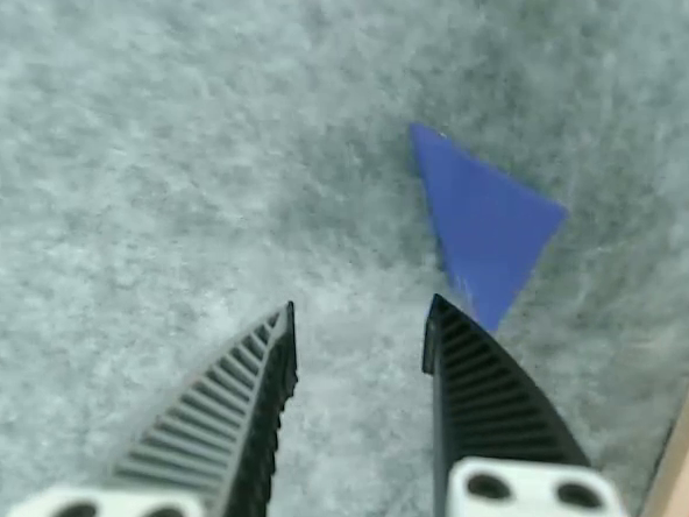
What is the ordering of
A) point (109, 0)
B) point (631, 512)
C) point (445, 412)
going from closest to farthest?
point (445, 412), point (109, 0), point (631, 512)

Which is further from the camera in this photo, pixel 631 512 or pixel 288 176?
pixel 631 512

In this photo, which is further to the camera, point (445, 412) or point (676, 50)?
point (676, 50)

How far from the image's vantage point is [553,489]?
7.4 centimetres

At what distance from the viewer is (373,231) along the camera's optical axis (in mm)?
141

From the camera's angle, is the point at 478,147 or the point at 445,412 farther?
the point at 478,147

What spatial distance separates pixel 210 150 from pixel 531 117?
0.272ft

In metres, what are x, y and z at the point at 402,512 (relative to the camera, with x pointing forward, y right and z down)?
(0.165, 0.018, 0.080)

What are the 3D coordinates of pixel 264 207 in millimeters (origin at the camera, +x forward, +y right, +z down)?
(139, -21, -13)

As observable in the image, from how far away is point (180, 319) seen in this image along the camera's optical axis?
146 millimetres

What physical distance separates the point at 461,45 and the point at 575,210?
5.3cm

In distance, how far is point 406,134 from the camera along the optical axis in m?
0.136

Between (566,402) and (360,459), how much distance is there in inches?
2.51

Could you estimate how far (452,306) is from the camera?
124 millimetres

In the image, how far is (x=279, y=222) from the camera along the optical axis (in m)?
0.140

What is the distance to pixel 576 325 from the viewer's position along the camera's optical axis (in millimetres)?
150

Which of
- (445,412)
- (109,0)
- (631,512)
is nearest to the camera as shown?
(445,412)

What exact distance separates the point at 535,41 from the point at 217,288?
10.4 cm

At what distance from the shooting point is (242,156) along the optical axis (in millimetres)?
135

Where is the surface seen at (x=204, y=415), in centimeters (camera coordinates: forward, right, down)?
(9.1, -2.4, 2.7)

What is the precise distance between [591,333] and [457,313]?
2.12 inches

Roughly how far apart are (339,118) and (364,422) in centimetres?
8.8

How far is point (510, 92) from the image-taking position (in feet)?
0.440
